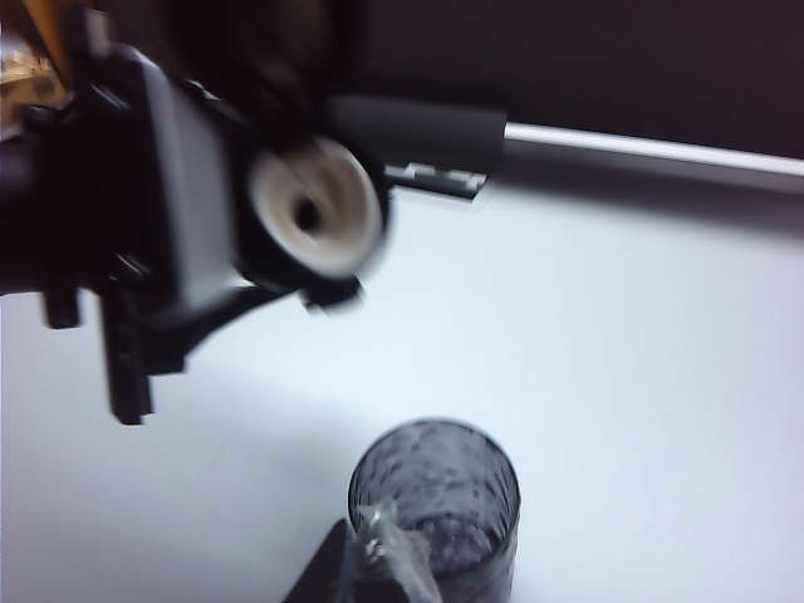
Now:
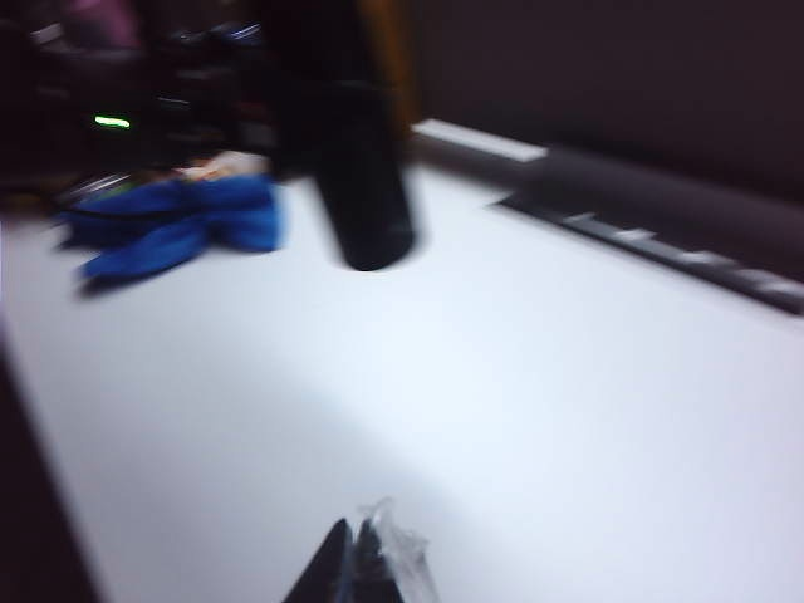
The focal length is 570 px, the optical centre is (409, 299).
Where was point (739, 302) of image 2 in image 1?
[441, 197]
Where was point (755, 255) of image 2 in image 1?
[453, 157]
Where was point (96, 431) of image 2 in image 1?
out of view
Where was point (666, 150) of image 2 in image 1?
[367, 73]
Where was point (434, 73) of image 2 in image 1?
[134, 22]
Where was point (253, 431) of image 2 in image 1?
out of view
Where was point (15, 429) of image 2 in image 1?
out of view
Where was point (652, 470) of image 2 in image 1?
[377, 348]
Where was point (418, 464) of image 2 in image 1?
[167, 404]
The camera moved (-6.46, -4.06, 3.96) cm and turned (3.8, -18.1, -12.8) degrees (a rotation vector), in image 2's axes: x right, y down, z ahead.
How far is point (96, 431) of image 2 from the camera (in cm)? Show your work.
In image 1: out of view, so can't triangulate
Depth ≈ 49.8 cm
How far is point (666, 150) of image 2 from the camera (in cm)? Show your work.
In image 1: (367, 73)
Lens distortion: small
With the camera's turn undone = (367, 73) rotated by (-3.8, 18.1, 12.8) degrees = (596, 124)
Parallax in x = 596 - 666 = -70 px
Pixels from centre = 596 - 409 = 187 px
Depth = (focal length · move right - pixels from centre · move ahead) / parallax = (570 · (-6.46) - 187 · 3.96) / (-70) = (-3682.2 - 740.52) / (-70) = -4422.72 / (-70) = 63.2 cm
